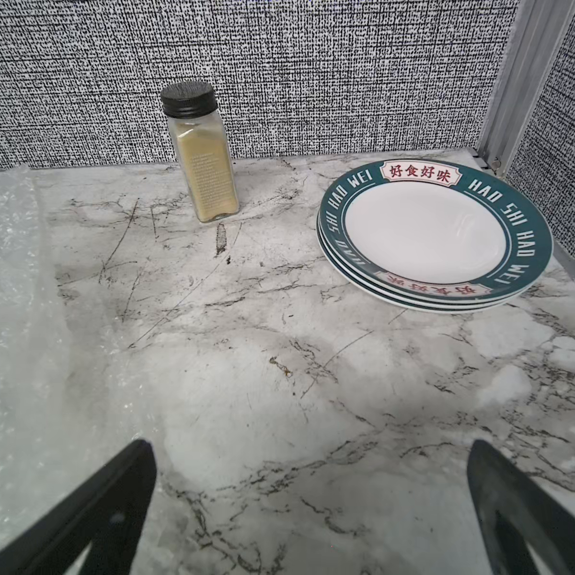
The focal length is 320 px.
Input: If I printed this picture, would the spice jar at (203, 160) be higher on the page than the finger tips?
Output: Yes
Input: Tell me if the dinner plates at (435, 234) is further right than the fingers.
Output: Yes
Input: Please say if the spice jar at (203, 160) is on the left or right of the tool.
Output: Left
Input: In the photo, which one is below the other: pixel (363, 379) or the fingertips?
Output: The fingertips
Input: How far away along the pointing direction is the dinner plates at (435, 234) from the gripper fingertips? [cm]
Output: About 22.0 centimetres
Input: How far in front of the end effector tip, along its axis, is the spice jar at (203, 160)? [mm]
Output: About 228 millimetres
